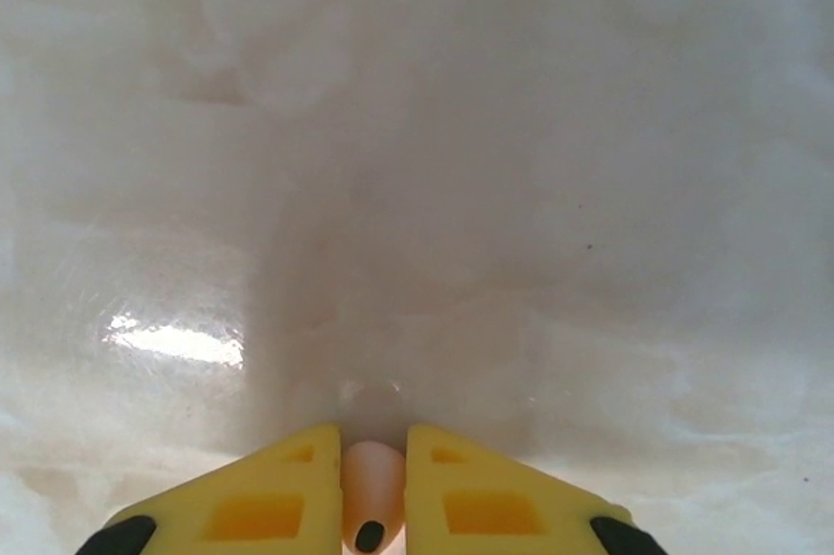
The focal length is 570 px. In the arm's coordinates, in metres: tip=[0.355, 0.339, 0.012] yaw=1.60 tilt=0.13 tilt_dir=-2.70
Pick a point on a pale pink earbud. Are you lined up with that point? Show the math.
Pale pink earbud: at (372, 495)
Spot straight below the gripper: (375, 454)
Gap right in the picture: about 0.000 m
Gap up in the picture: about -0.001 m
Picture right, in the arm's axes = (cos(yaw), sin(yaw)) = (cos(1.60), sin(1.60)) = (-0.029, 1.000)
Picture up, in the arm's axes = (-sin(yaw), cos(yaw)) = (-1.000, -0.029)
Move = gap right * picture right + gap up * picture up = 0.000 * (-0.029, 1.000) + (-0.001) * (-1.000, -0.029) = (0.001, 0.000) m
New position = tip + move = (0.355, 0.339) + (0.001, 0.000) = (0.356, 0.339) m
Distance to move = sqrt(0.001^2 + 0.000^2) = 0.001 m
Lined up (within 0.02 m)? 0.001 < 0.02, so yes
